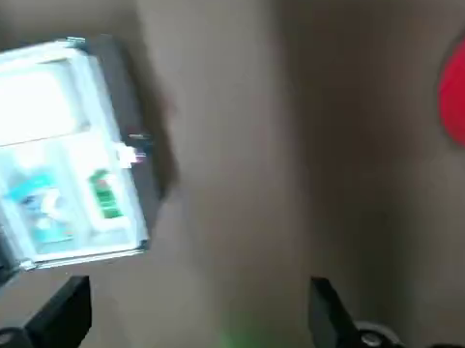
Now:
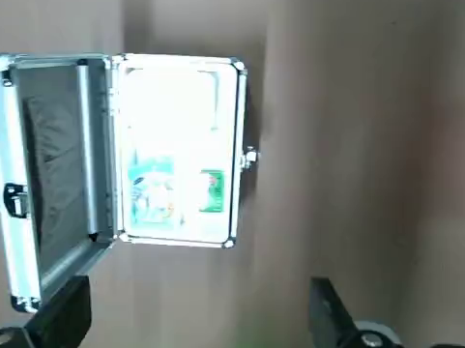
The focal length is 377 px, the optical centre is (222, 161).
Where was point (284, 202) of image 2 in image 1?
[215, 182]
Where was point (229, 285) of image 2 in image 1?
[185, 282]
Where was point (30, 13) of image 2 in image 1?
out of view
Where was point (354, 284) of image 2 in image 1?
[319, 253]
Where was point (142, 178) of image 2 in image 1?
[31, 196]
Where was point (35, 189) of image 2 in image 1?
out of view
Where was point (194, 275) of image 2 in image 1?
[145, 279]
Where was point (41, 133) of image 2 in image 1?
out of view
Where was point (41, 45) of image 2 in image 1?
out of view
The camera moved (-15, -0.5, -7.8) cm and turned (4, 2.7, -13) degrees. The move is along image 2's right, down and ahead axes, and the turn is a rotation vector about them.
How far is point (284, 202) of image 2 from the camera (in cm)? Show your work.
Same point in image 1: (215, 182)
Lens distortion: small
With the camera's turn undone = (215, 182) rotated by (-4, -2.7, 13) degrees = (190, 204)
Parallax in x = 190 - 284 = -94 px
Pixels from centre = 190 - 222 = -32 px
Depth = (focal length * move right - pixels from centre * move ahead) / parallax = (377 * (-15) - (-32) * (-7.8)) / (-94) = (-5655 - 249.6) / (-94) = -5904.6 / (-94) = 62.8 cm
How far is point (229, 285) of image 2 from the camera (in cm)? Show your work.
Same point in image 1: (185, 282)
Lens distortion: small
With the camera's turn undone = (185, 282) rotated by (-4, -2.7, 13) degrees = (136, 299)
Parallax in x = 136 - 229 = -93 px
Pixels from centre = 136 - 222 = -86 px
Depth = (focal length * move right - pixels from centre * move ahead) / parallax = (377 * (-15) - (-86) * (-7.8)) / (-93) = (-5655 - 670.8) / (-93) = -6325.8 / (-93) = 68.0 cm
